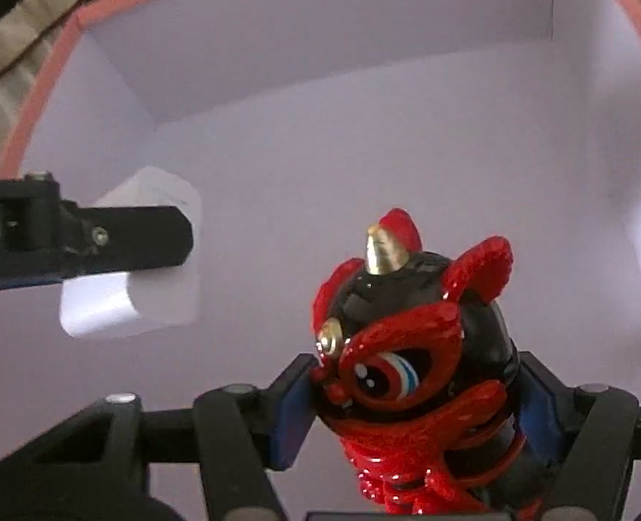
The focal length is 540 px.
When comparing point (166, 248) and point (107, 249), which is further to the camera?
point (166, 248)

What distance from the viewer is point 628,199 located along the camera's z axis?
0.750 ft

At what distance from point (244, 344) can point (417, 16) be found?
21.7 centimetres

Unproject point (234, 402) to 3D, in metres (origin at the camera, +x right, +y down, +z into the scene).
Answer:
(-0.016, 0.025, 0.094)

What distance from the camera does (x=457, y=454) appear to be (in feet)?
0.39

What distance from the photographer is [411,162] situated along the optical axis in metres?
0.29

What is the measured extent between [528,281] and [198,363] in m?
0.17

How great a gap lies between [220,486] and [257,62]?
1.035 feet

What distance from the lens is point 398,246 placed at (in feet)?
0.40

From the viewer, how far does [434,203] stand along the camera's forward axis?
27.6 cm

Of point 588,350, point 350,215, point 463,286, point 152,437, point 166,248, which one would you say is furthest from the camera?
point 350,215

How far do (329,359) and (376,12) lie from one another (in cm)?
25.8

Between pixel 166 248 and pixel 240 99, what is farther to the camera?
pixel 240 99

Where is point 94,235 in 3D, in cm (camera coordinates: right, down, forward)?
(-5.2, -0.5, 11.5)

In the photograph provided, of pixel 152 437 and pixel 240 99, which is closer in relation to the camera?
pixel 152 437

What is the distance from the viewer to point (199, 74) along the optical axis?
1.127 ft

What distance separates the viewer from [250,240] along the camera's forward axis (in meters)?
0.30

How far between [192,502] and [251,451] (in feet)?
0.56

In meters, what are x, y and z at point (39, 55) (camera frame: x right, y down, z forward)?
(-0.479, -0.324, 0.766)

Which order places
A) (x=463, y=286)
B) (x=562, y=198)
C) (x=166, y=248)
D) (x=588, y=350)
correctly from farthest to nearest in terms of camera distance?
(x=562, y=198) → (x=588, y=350) → (x=166, y=248) → (x=463, y=286)

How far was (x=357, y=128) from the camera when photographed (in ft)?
1.04

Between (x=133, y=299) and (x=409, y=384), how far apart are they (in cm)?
8.3

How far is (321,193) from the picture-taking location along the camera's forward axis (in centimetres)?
30.3
